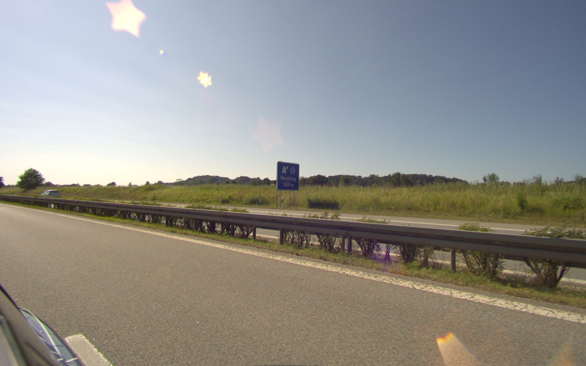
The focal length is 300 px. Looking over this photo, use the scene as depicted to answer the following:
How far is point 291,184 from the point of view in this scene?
92.3 ft

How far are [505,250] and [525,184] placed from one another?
73.1 ft

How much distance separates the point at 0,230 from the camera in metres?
11.2

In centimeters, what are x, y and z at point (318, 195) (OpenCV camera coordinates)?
(295, 132, 2962)

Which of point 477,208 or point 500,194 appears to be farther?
point 500,194

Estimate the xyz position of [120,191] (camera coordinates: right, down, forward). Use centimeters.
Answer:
(-3272, 188, 5922)

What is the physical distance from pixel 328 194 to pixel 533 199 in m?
15.1

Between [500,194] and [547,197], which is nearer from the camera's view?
[547,197]

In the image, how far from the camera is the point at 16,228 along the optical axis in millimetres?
11684

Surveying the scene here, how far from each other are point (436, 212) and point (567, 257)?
18025 millimetres

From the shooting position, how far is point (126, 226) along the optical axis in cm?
1200

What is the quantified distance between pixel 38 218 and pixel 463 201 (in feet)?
84.2

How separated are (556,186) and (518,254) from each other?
2345 cm

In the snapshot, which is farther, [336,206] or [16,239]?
[336,206]

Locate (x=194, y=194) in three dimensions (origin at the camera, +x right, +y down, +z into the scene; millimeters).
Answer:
(-12884, 1682, 41973)

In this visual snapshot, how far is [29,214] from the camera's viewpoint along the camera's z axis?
1909 cm

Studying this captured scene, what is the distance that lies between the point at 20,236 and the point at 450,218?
62.1 ft

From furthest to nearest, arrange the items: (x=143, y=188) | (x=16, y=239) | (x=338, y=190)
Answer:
(x=143, y=188) > (x=338, y=190) > (x=16, y=239)

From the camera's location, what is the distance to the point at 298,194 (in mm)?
32602

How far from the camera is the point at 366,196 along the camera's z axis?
86.7 ft

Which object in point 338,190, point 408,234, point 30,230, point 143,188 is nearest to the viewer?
point 408,234

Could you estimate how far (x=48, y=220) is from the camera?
14704 mm

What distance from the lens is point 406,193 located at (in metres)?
24.3
